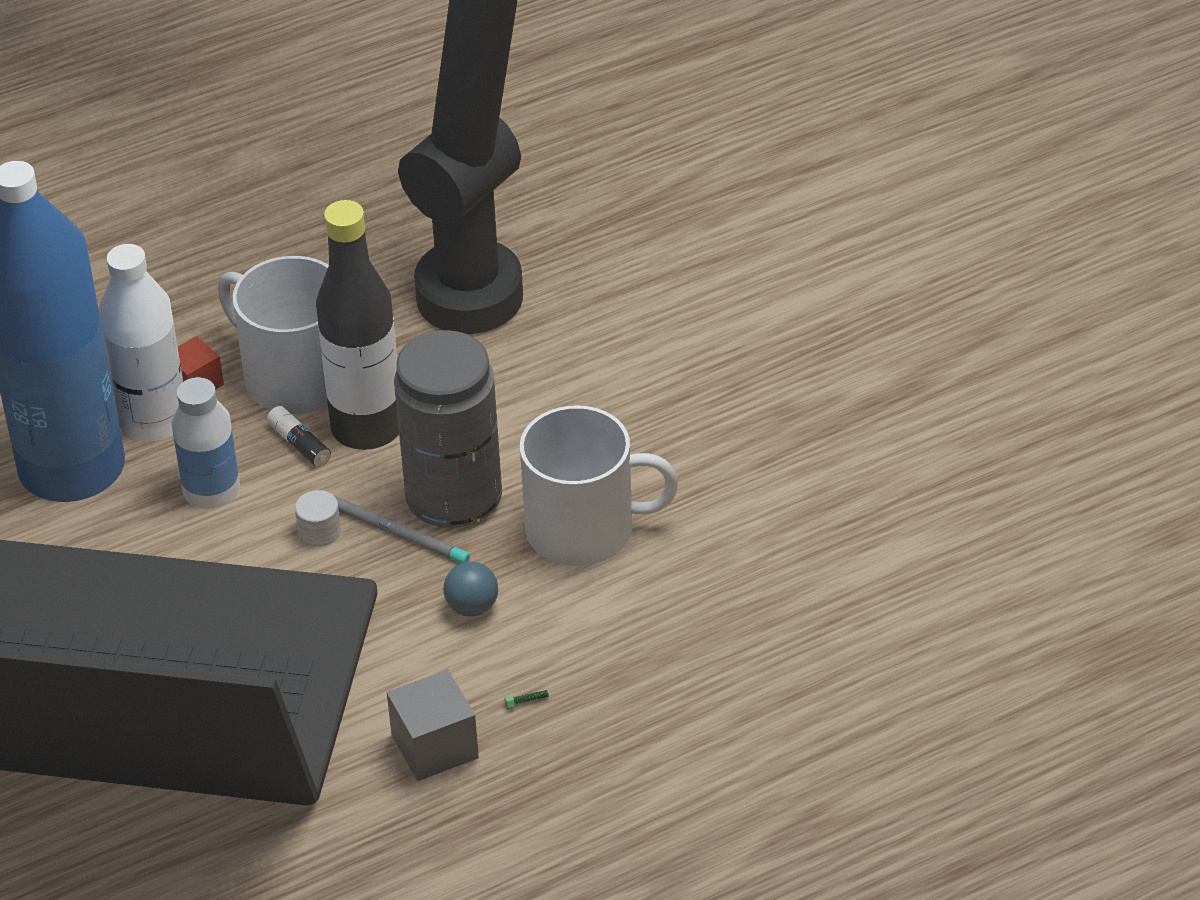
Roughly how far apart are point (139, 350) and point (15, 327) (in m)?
0.136

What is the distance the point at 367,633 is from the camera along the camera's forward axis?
2665 millimetres

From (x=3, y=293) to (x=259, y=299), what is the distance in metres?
0.291

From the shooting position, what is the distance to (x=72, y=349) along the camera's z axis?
2666 millimetres

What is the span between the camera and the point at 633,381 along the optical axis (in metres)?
2.853

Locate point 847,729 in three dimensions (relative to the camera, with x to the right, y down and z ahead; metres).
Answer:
(0.186, 0.210, 2.584)

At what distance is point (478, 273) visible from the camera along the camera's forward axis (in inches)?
113.10

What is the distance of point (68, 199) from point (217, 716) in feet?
2.504

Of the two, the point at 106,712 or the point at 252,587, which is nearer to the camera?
the point at 106,712

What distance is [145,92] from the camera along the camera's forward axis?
3.135 meters

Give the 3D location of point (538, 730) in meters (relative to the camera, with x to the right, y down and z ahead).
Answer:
(-0.046, 0.211, 2.592)

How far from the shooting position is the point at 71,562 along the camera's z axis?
2.711m

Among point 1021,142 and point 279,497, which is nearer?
point 279,497

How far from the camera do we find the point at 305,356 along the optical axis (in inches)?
109.97

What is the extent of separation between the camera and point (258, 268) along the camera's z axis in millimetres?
2827

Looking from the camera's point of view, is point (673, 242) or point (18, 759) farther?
point (673, 242)

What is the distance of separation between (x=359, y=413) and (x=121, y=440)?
7.70 inches
